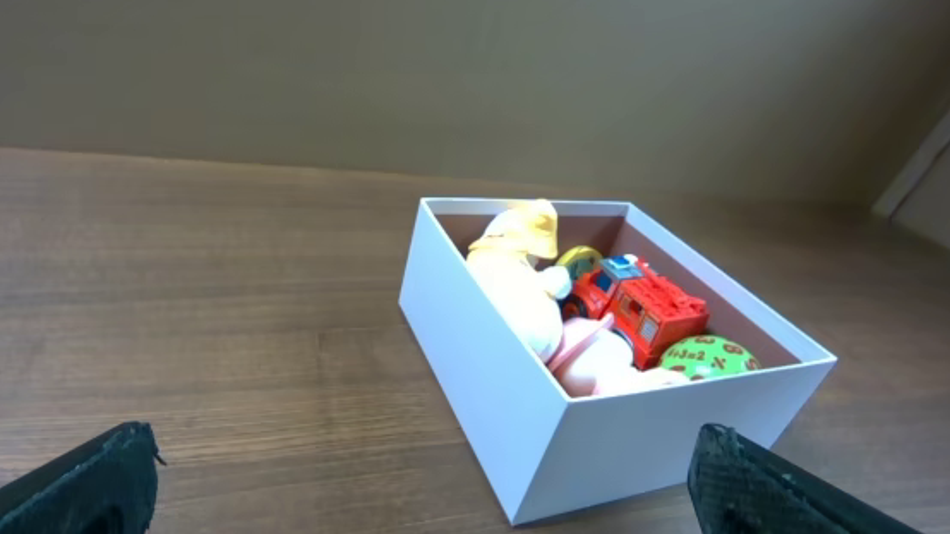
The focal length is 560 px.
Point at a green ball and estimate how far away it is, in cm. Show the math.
Pixel: (705, 356)
Edge pixels: (660, 362), (747, 352)
Apparent size = √((747 − 660)² + (362 − 352)²) = 88 px
True size ≈ 5.0 cm
Depth = focal length × true size / apparent size = 560 × 5.0 / 88 = 31.8 cm
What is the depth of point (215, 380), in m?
0.331
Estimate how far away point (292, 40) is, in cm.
54.7
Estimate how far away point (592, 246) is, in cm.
46.5
